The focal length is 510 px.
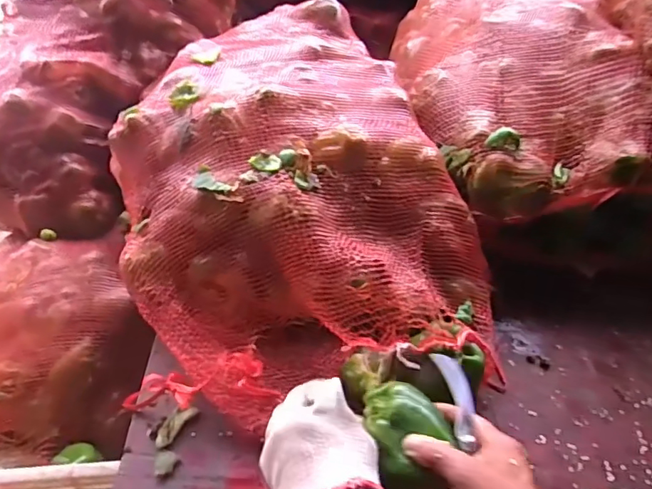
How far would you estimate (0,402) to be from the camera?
69.0 centimetres

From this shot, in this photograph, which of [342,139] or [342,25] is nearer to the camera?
[342,139]

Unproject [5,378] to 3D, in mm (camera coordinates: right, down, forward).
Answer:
(-453, 189, 691)

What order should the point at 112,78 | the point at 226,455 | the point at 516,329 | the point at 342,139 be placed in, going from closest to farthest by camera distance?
the point at 226,455
the point at 342,139
the point at 516,329
the point at 112,78

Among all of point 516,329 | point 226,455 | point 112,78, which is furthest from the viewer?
point 112,78

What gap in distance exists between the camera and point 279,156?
61.2cm

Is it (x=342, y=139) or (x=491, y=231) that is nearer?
(x=342, y=139)

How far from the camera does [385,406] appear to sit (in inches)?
19.33

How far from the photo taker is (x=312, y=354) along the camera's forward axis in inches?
26.12

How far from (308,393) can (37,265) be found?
566 millimetres

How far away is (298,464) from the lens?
403 mm

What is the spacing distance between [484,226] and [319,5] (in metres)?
0.50

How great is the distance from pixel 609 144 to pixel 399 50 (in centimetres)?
50.0

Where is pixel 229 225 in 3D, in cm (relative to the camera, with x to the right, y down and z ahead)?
(-11.8, -2.3, 61.5)

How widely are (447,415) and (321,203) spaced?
0.887 feet

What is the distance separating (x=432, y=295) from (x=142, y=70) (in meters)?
0.66

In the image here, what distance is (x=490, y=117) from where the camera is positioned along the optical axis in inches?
28.72

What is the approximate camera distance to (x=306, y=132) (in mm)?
637

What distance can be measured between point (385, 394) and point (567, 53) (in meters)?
0.59

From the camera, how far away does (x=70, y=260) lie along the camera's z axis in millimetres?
802

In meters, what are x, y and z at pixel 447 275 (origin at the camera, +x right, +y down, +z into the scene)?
(0.154, 0.039, 0.649)

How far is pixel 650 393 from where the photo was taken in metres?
0.64
